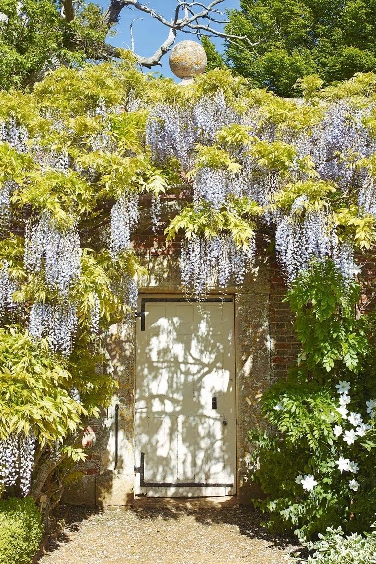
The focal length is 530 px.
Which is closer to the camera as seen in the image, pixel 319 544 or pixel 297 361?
pixel 319 544

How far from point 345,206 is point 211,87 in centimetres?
138

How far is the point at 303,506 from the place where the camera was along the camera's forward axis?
3.89m

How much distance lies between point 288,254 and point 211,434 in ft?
6.89

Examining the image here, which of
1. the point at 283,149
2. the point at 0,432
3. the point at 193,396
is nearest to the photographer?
the point at 0,432

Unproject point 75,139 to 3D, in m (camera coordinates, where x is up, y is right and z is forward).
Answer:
(1.07, -0.85, 3.97)

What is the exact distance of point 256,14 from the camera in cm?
1368

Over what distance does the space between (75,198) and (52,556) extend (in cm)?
258

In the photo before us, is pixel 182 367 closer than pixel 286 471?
No

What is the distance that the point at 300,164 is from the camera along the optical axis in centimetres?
396

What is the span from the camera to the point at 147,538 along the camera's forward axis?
13.8 ft

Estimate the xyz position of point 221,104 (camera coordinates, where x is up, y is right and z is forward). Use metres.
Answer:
(1.38, 0.26, 4.10)

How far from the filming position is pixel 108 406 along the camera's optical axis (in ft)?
14.7

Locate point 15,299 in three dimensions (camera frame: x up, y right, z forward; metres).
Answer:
(-0.12, -1.20, 3.64)

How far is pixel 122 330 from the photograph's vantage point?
5011mm

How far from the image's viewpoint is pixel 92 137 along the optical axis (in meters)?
3.91

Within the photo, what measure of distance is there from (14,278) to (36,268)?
0.28m

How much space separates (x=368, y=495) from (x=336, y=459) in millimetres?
339

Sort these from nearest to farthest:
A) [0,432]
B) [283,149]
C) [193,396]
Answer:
[0,432], [283,149], [193,396]

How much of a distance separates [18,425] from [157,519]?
2012 millimetres

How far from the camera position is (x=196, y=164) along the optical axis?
3.92 m

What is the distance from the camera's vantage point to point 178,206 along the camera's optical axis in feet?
14.7

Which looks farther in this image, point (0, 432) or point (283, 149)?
point (283, 149)
